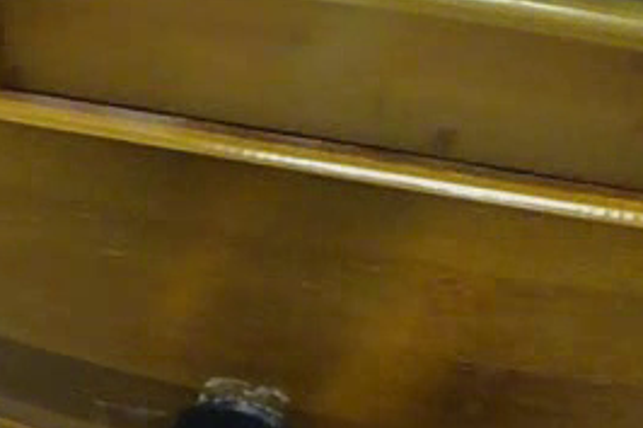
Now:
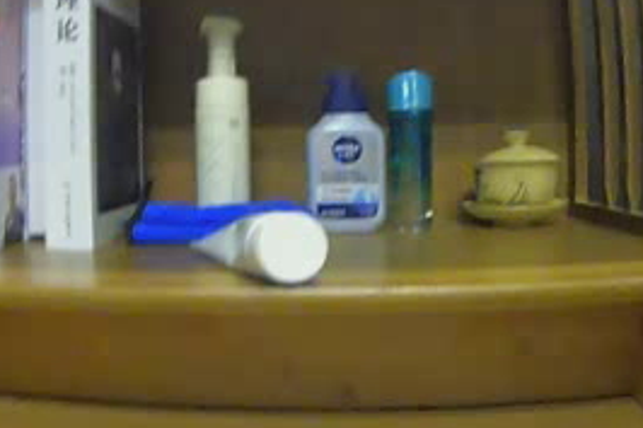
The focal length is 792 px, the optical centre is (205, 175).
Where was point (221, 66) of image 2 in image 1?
out of view
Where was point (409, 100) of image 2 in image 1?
out of view
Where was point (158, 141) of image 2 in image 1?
out of view
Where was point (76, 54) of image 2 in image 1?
out of view
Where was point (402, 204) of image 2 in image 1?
out of view
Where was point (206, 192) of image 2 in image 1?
out of view
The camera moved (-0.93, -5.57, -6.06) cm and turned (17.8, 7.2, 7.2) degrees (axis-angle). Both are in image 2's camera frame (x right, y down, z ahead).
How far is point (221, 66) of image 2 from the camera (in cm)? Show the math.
Same point in image 1: out of view, so can't triangulate
Estimated depth ≈ 63.4 cm
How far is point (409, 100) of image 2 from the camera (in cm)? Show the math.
Same point in image 1: out of view, so can't triangulate
Estimated depth ≈ 61.0 cm
